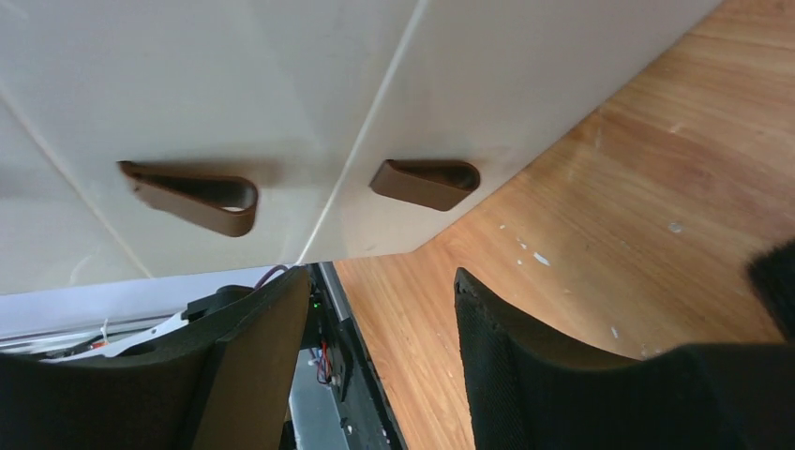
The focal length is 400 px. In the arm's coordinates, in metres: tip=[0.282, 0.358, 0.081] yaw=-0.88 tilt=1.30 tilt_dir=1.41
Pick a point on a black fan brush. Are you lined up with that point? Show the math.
Black fan brush: at (771, 267)
Where the gripper would land if it went straight down: (515, 265)
Error right in the picture ≈ 0.089 m
Error up in the picture ≈ 0.012 m
Picture right, in the arm's axes = (cos(yaw), sin(yaw)) = (cos(-0.88), sin(-0.88)) = (0.637, -0.771)
Picture up, in the arm's axes = (-sin(yaw), cos(yaw)) = (0.771, 0.637)
Move = error right · picture right + error up · picture up = 0.089 · (0.637, -0.771) + 0.012 · (0.771, 0.637) = (0.066, -0.061) m
Goal = tip + move = (0.282, 0.358) + (0.066, -0.061) = (0.348, 0.297) m
Distance to move = √(0.066² + (-0.061)²) = 0.090 m
Lined up (within 0.02 m)? 0.090 ≥ 0.02, so no
